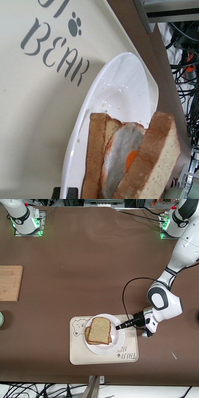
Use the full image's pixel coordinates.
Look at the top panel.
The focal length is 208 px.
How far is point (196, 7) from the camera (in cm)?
25.2
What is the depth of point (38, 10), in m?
0.15
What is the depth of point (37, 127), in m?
0.17
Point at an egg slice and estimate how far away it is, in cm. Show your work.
Location: (122, 159)
Edges: (101, 187), (135, 124)
Size in the image = sqrt((135 - 101)^2 + (187 - 124)^2) = 72 px
True size: about 6.8 cm
Depth = focal length * true size / size in the image = 208 * 6.8 / 72 = 19.6 cm
